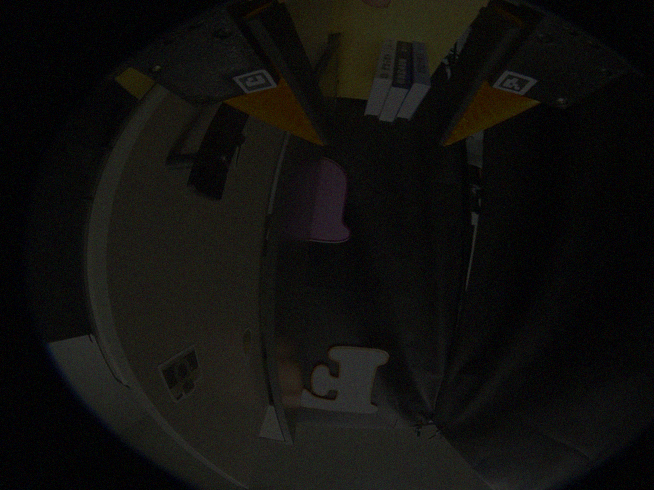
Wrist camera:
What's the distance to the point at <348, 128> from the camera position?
about 68.3 centimetres
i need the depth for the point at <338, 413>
about 61.3 centimetres
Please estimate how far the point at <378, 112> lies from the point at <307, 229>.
about 37.2 centimetres
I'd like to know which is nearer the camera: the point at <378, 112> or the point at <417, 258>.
the point at <378, 112>
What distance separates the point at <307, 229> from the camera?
about 57.6 centimetres
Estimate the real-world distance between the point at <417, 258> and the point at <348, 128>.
about 51.6 centimetres
